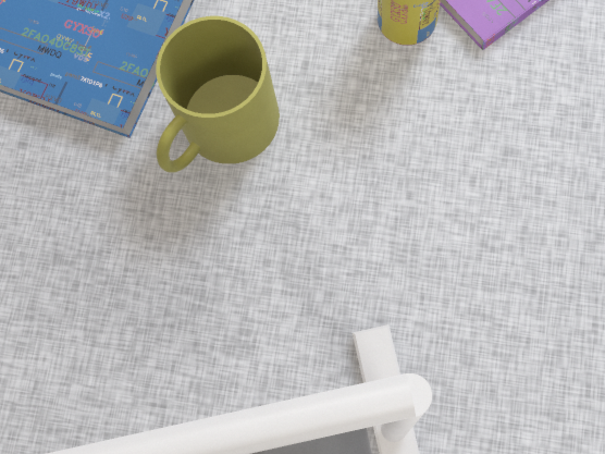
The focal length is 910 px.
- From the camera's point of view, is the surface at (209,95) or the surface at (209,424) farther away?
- the surface at (209,95)
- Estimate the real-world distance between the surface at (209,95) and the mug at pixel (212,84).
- about 0.011 m
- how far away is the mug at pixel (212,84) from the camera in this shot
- about 0.801 m
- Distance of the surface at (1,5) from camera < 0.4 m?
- nope
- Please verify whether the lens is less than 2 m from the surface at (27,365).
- yep
